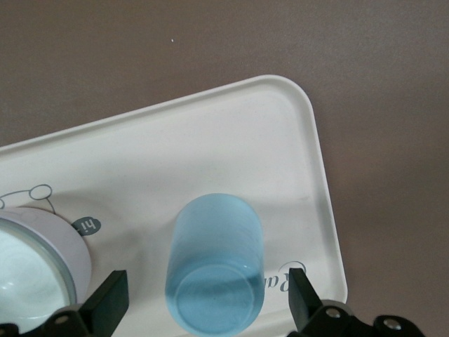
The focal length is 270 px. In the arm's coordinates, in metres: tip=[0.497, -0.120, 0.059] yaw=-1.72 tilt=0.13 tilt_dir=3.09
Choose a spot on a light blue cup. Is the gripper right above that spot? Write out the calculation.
Light blue cup: at (214, 284)
Going straight down, the gripper lands at: (209, 274)
Gap right in the picture ≈ 0.005 m
Gap up in the picture ≈ 0.010 m (as if seen from straight overhead; perspective puts the point's pixel below the landing spot)
Picture right, in the arm's axes = (cos(yaw), sin(yaw)) = (cos(-1.72), sin(-1.72)) = (-0.149, -0.989)
Picture up, in the arm's axes = (-sin(yaw), cos(yaw)) = (0.989, -0.149)
Move = gap right * picture right + gap up * picture up = 0.005 * (-0.149, -0.989) + 0.010 * (0.989, -0.149) = (0.009, -0.006) m
Goal = tip + move = (0.497, -0.120) + (0.009, -0.006) = (0.506, -0.126) m
Length of the move = sqrt(0.009^2 + (-0.006)^2) = 0.011 m
Lined up (within 0.02 m)? 0.011 < 0.02, so yes
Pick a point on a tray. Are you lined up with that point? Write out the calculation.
Tray: at (119, 175)
Going straight down, the gripper lands at: (209, 274)
Gap right in the picture ≈ -0.074 m
Gap up in the picture ≈ 0.047 m
Picture right, in the arm's axes = (cos(yaw), sin(yaw)) = (cos(-1.72), sin(-1.72)) = (-0.149, -0.989)
Picture up, in the arm's axes = (-sin(yaw), cos(yaw)) = (0.989, -0.149)
Move = gap right * picture right + gap up * picture up = -0.074 * (-0.149, -0.989) + 0.047 * (0.989, -0.149) = (0.058, 0.066) m
Goal = tip + move = (0.497, -0.120) + (0.058, 0.066) = (0.555, -0.054) m
Length of the move = sqrt(0.058^2 + 0.066^2) = 0.088 m
Lined up (within 0.02 m)? 0.088 >= 0.02, so no
